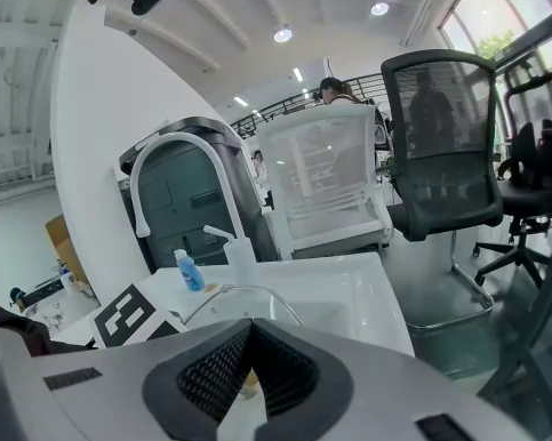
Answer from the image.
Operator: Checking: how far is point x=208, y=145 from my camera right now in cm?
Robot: ~28.4 cm
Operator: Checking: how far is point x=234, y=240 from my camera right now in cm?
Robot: ~33.1 cm
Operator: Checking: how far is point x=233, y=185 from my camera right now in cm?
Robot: ~68.3 cm
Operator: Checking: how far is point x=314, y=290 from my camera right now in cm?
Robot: ~30.0 cm
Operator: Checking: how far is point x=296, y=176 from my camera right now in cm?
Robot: ~66.1 cm
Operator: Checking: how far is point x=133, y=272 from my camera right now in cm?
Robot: ~59.5 cm
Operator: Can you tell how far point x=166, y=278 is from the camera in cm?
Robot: ~48.3 cm
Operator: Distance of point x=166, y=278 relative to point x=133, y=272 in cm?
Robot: ~29.8 cm
